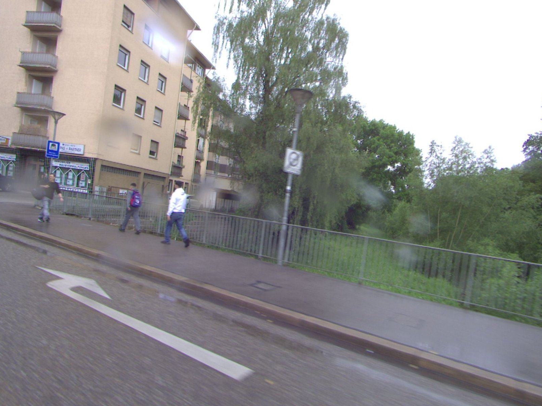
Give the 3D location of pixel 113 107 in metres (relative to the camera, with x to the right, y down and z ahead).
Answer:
(-11.53, -6.75, 25.47)

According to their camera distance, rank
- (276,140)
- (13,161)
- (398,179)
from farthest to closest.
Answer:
(398,179) > (13,161) > (276,140)

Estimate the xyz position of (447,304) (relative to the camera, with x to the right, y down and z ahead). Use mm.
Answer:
(9914, 5501, 18160)

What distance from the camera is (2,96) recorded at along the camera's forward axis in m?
26.7

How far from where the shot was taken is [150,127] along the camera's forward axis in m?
29.8

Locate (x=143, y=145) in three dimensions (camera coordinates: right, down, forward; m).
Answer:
(-10.81, -4.68, 29.18)

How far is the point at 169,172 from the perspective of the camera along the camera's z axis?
33.4 m

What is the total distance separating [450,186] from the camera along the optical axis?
34732 mm

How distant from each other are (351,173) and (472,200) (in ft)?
71.9

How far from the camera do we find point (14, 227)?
9.80 metres

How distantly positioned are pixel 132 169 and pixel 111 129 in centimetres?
376

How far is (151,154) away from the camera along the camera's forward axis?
31.1 m

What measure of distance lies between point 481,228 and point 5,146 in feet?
144

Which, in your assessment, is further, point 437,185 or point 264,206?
point 437,185

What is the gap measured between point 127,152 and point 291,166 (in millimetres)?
22379

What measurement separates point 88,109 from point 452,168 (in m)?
34.0

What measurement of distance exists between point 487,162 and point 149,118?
32.4 meters

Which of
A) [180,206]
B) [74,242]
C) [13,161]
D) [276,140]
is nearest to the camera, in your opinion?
[74,242]

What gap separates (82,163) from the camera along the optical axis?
25023 mm

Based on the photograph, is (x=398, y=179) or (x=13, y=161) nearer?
(x=13, y=161)

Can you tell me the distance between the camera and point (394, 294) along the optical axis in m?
18.6

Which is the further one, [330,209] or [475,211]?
[475,211]

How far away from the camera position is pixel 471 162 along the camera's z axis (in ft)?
101
